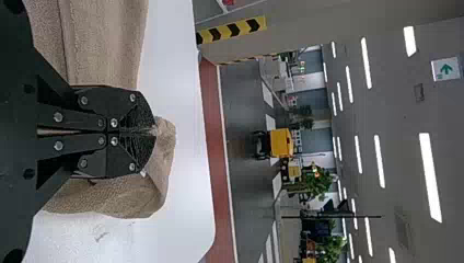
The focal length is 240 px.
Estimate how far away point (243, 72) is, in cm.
470.8
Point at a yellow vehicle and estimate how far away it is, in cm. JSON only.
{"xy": [275, 141], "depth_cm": 471.1}
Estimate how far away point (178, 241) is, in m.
0.41
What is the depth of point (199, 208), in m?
0.50
